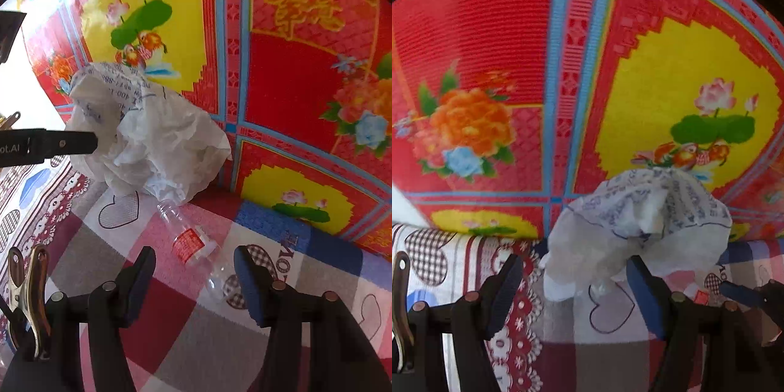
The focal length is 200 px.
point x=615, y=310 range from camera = 0.171 metres
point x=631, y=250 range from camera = 0.129 metres
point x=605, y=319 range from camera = 0.164 metres
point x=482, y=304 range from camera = 0.063 metres
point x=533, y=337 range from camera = 0.143 metres
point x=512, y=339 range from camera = 0.136 metres
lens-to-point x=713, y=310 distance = 0.063 metres
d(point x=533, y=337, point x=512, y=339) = 0.021 metres
